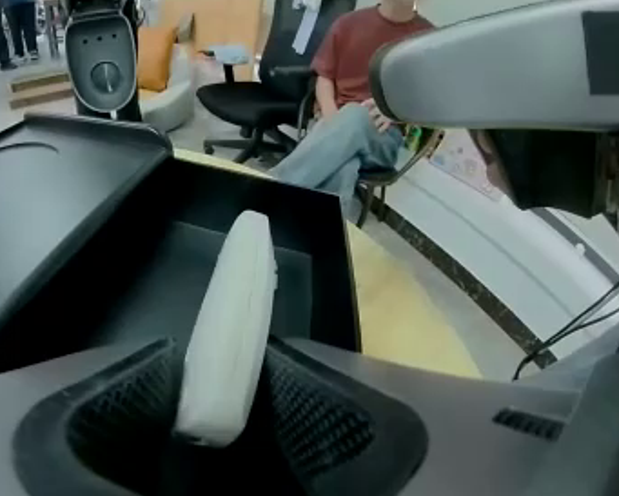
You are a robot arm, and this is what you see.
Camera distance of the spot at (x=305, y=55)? 1.34 metres
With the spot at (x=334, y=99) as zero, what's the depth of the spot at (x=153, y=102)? 0.47 metres
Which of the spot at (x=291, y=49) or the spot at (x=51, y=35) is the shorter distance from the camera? the spot at (x=291, y=49)
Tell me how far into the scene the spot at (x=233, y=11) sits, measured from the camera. 1.71 metres
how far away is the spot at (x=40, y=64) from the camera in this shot 1.87 metres
